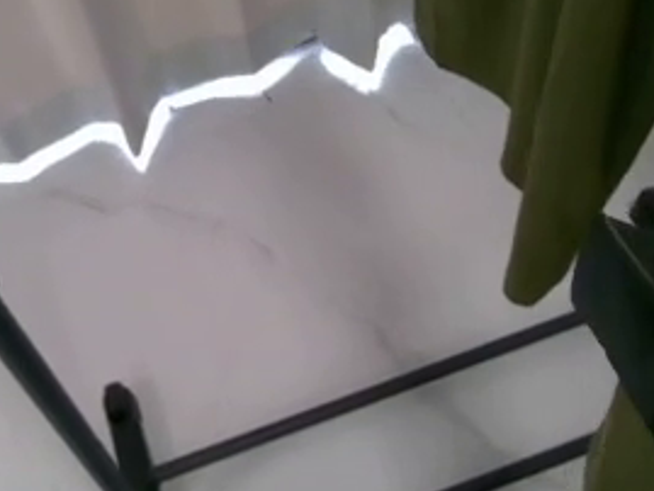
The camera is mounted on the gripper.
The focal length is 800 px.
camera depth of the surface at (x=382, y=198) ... 1134 millimeters.
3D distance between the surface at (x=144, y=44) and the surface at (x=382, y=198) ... 425 millimeters.
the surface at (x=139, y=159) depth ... 1222 millimeters.
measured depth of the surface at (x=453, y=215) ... 1104 millimeters.
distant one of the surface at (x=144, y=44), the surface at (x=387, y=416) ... The surface at (x=144, y=44).
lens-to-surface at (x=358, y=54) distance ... 1282 millimeters.
